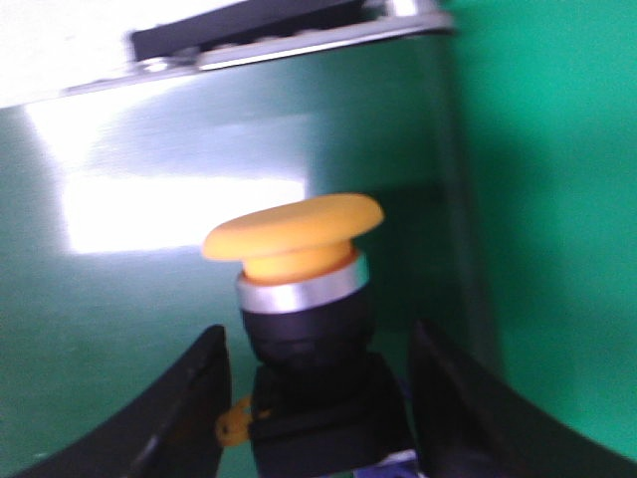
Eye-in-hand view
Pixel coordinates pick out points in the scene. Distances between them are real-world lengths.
The segment joining pixel (613, 401) and pixel (357, 339) has a length of 0.178 m.
Pixel (615, 325) lies at roughly 0.217 m from the camera.
The distance between the lens and pixel (357, 339) is 0.102 m.
The z-distance from the camera to pixel (537, 124) is 0.216 m.
The Euclidean distance from pixel (615, 325) to pixel (423, 131) measures 0.138 m.
From the camera's viewpoint, the closer of pixel (613, 401) and pixel (40, 178) is pixel (40, 178).
The estimated depth of pixel (98, 328) from the camera is 0.168 m.
